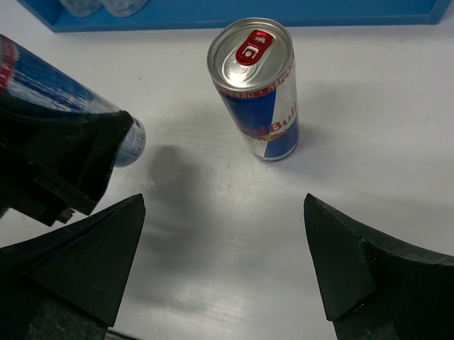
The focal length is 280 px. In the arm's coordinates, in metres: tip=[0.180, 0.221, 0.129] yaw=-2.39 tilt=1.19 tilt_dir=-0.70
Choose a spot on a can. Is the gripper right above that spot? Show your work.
Can: pixel (251, 56)
Spot straight below the gripper: (263, 225)
Offset right in the picture ≈ 0.018 m, after correcting for the viewing angle (in raw pixels, the point is left of the landing spot)
Offset up in the picture ≈ 0.084 m
Picture right, in the arm's axes = (cos(yaw), sin(yaw)) = (cos(-2.39), sin(-2.39)) = (-0.731, -0.683)
Picture up, in the arm's axes = (-sin(yaw), cos(yaw)) = (0.683, -0.731)
Move = offset right × picture right + offset up × picture up = 0.018 × (-0.731, -0.683) + 0.084 × (0.683, -0.731) = (0.044, -0.074) m
Goal = tip + move = (0.180, 0.221) + (0.044, -0.074) = (0.224, 0.147) m
Distance to move = √(0.044² + (-0.074)²) = 0.086 m
Lined up (within 0.02 m)? 0.086 ≥ 0.02, so no
